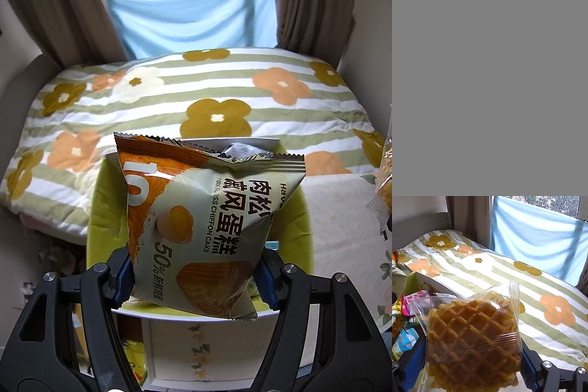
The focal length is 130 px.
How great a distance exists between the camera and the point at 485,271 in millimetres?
1020

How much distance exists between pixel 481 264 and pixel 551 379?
3.461ft

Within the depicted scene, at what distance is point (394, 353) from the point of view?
232 mm

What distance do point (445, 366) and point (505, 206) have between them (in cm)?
152.8

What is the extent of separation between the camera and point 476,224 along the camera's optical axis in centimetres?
138.2

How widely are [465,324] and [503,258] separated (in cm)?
114.3

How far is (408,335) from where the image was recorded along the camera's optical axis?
10.36 inches

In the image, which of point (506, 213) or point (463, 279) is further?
point (506, 213)

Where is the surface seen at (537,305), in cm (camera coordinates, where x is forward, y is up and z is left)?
(80.7, -6.8, -31.0)

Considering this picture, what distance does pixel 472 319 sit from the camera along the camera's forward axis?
10.0 cm

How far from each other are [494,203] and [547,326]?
1.346 metres

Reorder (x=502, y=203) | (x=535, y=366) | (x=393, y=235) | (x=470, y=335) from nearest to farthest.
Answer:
(x=535, y=366) < (x=470, y=335) < (x=393, y=235) < (x=502, y=203)

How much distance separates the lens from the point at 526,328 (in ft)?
2.214

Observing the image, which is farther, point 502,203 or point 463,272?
point 502,203

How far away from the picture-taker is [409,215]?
1.028 metres

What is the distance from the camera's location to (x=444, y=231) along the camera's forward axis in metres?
1.321

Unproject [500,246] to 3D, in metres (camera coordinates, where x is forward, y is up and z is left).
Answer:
(1.521, 0.573, -0.141)

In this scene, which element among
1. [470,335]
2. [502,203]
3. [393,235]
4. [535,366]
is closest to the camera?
[535,366]

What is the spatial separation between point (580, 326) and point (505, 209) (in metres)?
1.304

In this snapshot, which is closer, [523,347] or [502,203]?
[523,347]

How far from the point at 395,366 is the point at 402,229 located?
4.625ft

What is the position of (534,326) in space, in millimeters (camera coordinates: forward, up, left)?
(687, -178, -253)

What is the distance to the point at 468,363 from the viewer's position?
8.4 cm
